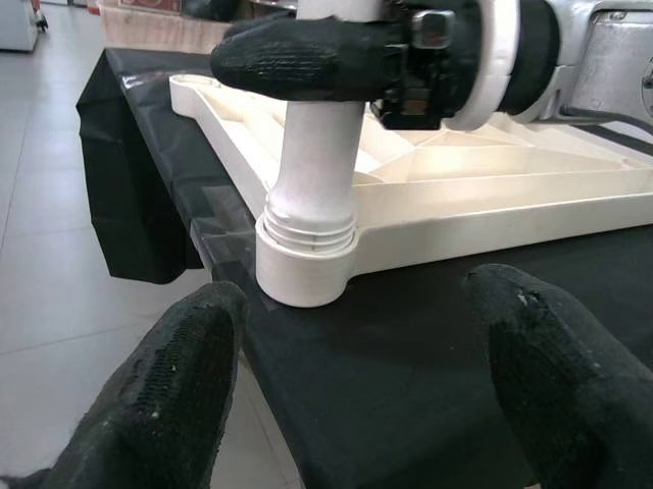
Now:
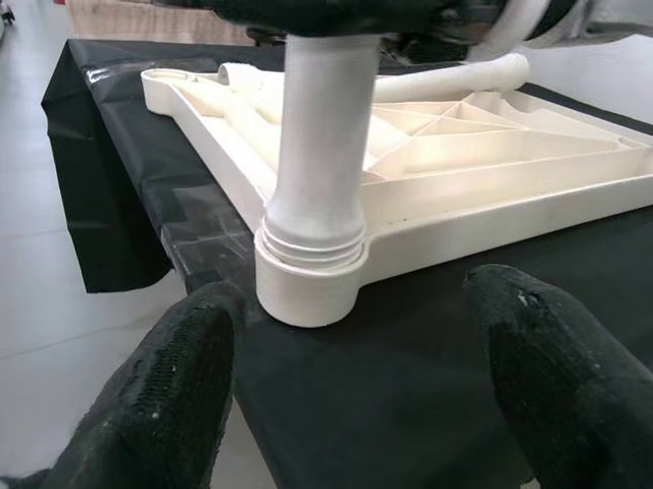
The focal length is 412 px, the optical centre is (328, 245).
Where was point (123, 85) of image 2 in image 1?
[156, 90]
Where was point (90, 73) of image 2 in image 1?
[125, 80]
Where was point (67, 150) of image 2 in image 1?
[97, 150]
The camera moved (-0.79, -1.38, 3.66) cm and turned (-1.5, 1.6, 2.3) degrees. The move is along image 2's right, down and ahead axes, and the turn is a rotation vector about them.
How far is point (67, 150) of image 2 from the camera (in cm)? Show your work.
Same point in image 1: (97, 150)
Lens distortion: small
Corrected for the turn = (97, 150) rotated by (1.5, -1.6, -2.3) degrees = (76, 147)
Parallax in x = 76 - 67 = 9 px, too small to triangulate
Depth ≈ 66.3 cm
